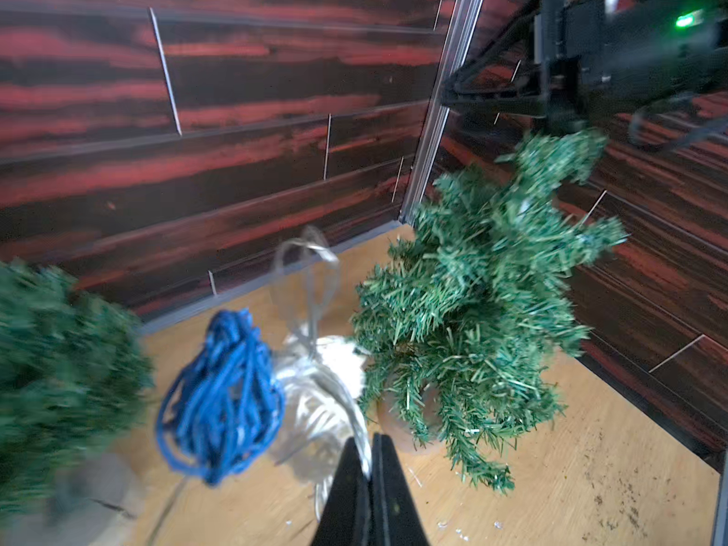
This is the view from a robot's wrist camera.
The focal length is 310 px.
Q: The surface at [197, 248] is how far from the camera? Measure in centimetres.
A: about 48 centimetres
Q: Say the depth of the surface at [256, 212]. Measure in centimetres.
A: about 52 centimetres
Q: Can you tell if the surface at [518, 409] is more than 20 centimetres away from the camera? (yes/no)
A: yes
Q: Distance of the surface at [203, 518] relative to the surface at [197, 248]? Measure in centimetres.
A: about 33 centimetres
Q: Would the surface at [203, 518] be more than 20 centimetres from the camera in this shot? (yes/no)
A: yes
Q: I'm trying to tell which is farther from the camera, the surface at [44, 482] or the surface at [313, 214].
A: the surface at [313, 214]
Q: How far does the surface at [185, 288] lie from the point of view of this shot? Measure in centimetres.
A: about 51 centimetres
